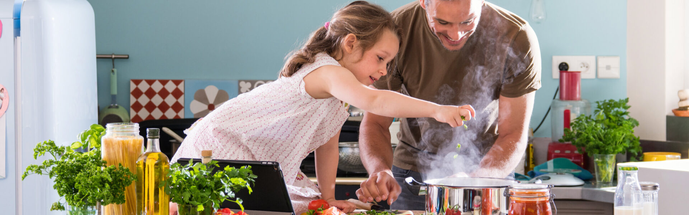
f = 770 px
**Of the green leafy garnish at (x=82, y=172) and the green herb bunch at (x=605, y=130), which lies nearer to the camera?**
green leafy garnish

**Tell me how far into the scene the light switch plate at (x=576, y=65) sits, measured from the camera. (in meters) A rough figure will do.**
2.9

